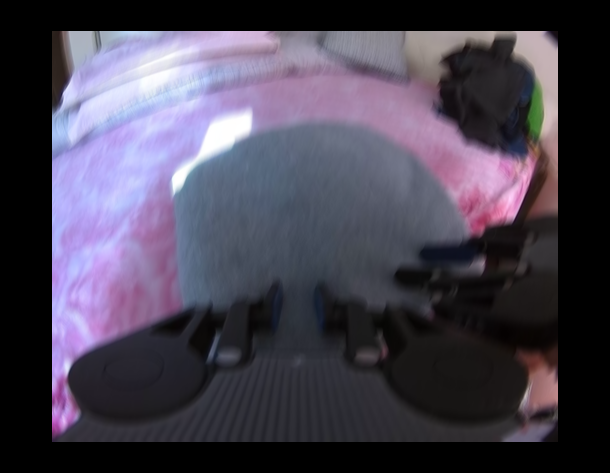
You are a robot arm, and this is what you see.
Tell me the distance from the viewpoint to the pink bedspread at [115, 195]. 30.2 centimeters
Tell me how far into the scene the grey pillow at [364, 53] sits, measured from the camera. 75.9 centimeters
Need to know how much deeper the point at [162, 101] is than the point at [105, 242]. 32.1 centimeters
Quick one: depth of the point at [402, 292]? 15.8 centimeters
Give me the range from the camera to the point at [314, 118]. 48.1 centimeters
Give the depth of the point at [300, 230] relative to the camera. 17.4 centimeters
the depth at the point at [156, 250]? 22.8 centimeters
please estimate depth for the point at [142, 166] 35.6 centimeters
